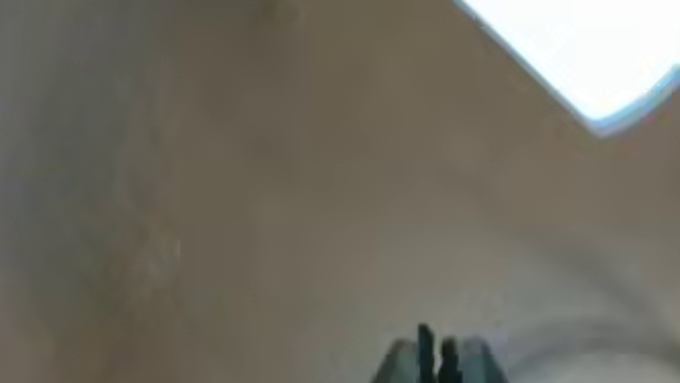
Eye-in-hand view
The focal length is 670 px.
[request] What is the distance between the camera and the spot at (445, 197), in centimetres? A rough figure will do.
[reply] 26
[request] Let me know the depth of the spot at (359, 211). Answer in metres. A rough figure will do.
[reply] 0.29
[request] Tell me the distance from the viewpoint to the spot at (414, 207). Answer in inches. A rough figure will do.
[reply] 11
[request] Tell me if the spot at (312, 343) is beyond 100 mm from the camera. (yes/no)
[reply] Yes.
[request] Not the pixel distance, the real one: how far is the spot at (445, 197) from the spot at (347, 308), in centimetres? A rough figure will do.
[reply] 8
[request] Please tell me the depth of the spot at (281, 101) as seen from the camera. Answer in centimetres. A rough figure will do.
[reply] 28
